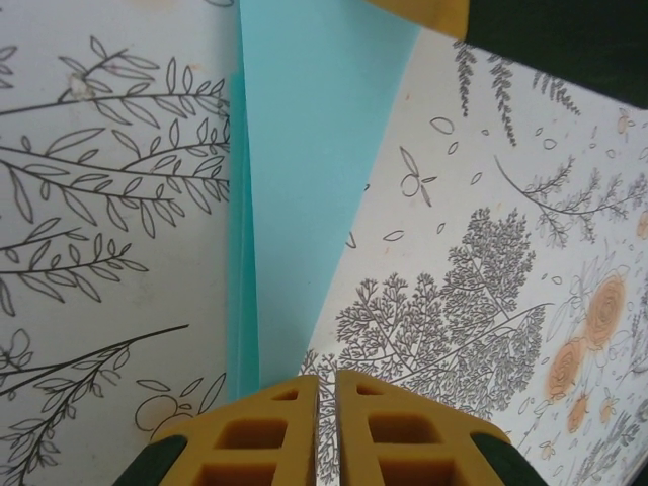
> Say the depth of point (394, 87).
0.104 m
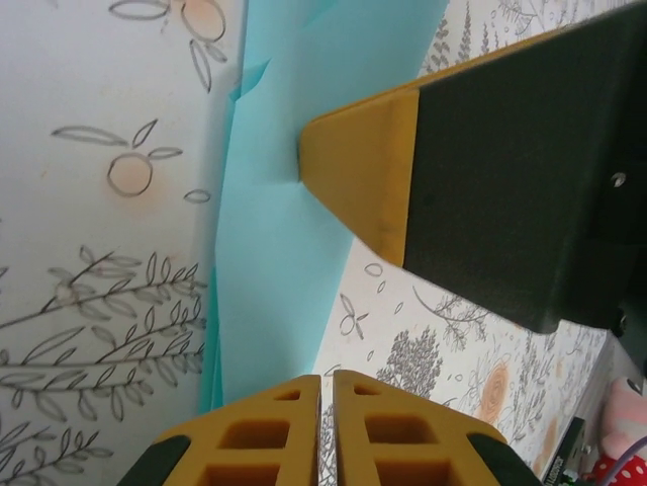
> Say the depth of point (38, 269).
0.067 m
